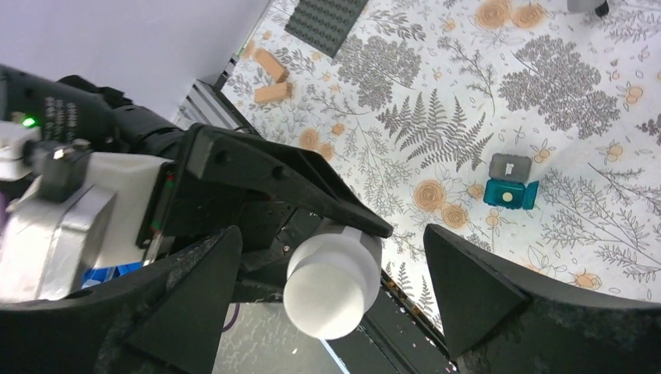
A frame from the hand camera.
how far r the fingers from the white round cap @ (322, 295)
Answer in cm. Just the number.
3.2

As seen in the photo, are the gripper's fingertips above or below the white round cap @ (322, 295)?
above

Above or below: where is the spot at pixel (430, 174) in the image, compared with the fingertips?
above

